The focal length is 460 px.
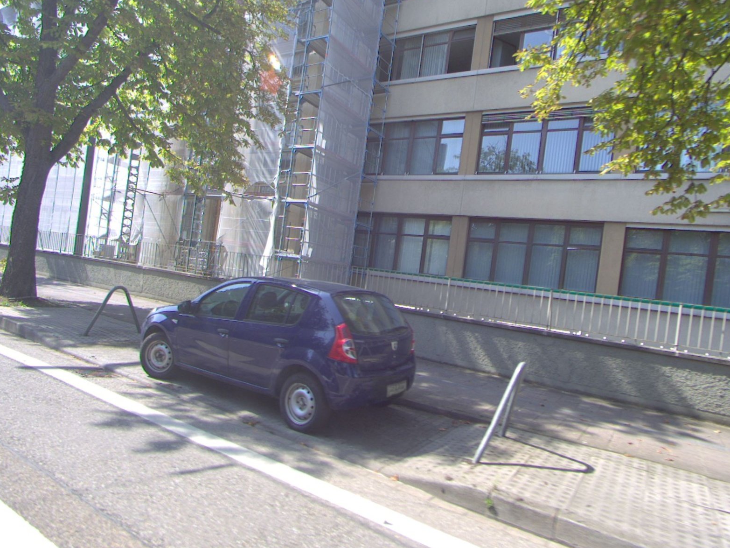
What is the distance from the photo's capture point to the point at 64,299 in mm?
11942

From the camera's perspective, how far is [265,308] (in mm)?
5804

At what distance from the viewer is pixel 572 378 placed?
7692 mm

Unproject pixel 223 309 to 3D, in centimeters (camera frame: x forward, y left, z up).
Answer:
(581, 174, -42)

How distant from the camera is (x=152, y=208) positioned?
22.8 meters

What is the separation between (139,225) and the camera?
84.4 feet

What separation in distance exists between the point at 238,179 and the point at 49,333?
6.02m

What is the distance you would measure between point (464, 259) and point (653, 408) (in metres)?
12.1

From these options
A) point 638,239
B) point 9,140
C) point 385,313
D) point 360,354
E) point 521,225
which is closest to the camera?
point 360,354

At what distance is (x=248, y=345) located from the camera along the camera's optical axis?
526 centimetres

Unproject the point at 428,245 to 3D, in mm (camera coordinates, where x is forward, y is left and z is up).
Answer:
(20110, -2822, 1216)

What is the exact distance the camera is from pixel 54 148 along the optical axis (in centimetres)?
1074

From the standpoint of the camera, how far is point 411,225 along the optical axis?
67.9 ft

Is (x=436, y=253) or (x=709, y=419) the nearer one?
(x=709, y=419)

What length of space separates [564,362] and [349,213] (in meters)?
13.0

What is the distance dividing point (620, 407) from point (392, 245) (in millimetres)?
14848

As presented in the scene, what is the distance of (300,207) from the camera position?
62.0 ft

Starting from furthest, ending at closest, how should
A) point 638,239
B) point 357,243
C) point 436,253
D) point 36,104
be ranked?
point 357,243 → point 436,253 → point 638,239 → point 36,104

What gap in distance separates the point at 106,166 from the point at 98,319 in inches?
722

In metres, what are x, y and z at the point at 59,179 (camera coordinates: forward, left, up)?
(34.88, 21.93, 6.54)

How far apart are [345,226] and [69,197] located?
23086 millimetres

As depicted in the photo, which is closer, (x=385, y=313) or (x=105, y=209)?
(x=385, y=313)
